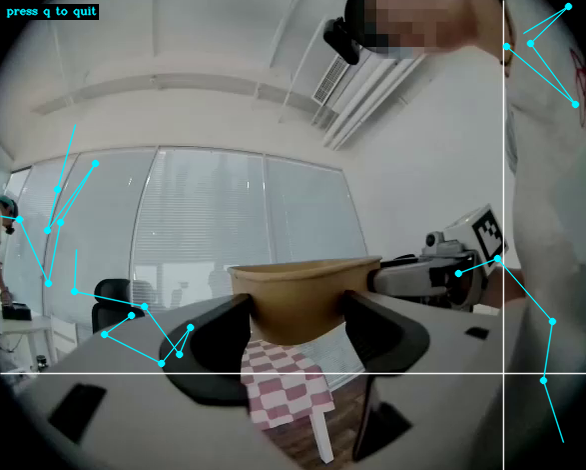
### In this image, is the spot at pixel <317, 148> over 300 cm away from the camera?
No.

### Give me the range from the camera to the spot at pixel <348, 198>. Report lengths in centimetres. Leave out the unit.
173.1

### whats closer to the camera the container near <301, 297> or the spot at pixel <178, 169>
container near <301, 297>

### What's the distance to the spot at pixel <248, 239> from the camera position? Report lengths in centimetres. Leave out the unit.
116.3

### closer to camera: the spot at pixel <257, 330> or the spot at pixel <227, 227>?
spot at pixel <257, 330>

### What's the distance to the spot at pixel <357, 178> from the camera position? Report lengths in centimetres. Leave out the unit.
177.0

